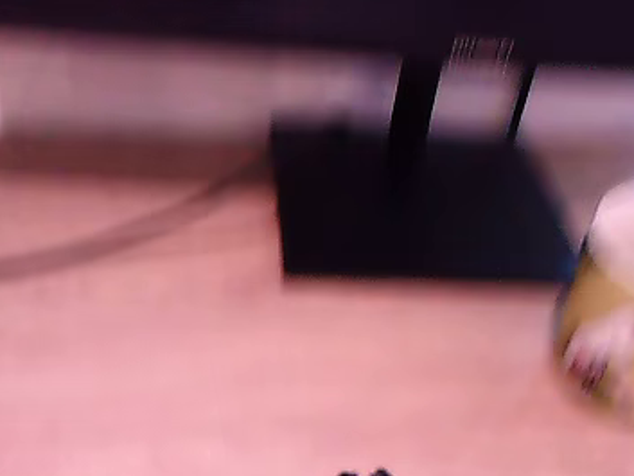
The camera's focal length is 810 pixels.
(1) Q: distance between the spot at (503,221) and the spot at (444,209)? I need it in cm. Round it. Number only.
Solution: 4
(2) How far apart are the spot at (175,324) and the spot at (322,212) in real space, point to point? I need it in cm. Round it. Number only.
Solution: 13
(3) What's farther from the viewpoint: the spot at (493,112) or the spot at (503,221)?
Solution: spot at (493,112)
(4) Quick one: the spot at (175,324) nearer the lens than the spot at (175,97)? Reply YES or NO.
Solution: YES
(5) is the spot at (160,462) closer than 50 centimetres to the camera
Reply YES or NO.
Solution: YES
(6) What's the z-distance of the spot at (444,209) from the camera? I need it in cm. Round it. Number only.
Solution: 50
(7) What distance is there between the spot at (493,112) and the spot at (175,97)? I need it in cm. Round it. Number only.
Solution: 23
